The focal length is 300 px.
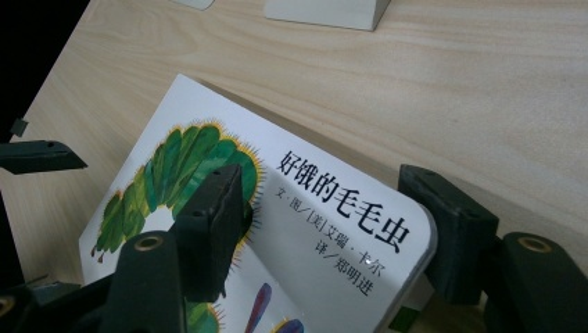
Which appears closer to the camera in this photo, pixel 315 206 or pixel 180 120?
pixel 315 206

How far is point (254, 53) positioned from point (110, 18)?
0.857 ft

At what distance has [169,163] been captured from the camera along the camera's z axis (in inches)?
6.90

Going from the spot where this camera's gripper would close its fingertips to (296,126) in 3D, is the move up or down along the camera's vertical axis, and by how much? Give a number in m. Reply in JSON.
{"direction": "up", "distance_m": 0.026}

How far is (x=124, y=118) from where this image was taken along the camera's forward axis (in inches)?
9.83

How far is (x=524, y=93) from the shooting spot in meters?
0.10

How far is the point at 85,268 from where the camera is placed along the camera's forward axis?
201mm

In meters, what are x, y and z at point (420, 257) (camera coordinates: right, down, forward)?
(0.029, 0.021, 0.069)

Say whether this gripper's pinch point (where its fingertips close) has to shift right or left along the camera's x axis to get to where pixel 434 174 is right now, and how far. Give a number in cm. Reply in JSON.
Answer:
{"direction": "right", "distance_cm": 3.1}

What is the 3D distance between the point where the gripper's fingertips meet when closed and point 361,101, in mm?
47

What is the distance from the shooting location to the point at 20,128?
382 mm

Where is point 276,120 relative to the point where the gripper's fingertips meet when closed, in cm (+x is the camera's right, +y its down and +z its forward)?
(-1.8, -3.1, 4.6)

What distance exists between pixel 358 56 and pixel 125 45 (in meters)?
0.26

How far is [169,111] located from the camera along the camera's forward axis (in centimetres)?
19.5

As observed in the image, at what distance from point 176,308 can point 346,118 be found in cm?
10.7

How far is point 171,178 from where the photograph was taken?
6.66 inches

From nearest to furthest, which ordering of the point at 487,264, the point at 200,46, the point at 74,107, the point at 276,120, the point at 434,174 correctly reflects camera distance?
1. the point at 487,264
2. the point at 434,174
3. the point at 276,120
4. the point at 200,46
5. the point at 74,107

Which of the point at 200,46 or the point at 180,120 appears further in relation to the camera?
the point at 200,46

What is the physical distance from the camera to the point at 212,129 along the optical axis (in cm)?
16.1

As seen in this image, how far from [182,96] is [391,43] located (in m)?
0.13

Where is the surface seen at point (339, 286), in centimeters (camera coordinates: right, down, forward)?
(1.2, 3.1, 7.8)

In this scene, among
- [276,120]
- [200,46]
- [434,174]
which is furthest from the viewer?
[200,46]

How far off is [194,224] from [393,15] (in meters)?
0.13

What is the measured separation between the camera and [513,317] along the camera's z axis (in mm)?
55

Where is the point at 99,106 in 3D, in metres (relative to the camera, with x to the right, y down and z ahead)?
(-0.184, -0.057, 0.284)

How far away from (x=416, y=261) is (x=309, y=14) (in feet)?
0.48

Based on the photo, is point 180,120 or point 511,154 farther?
point 180,120
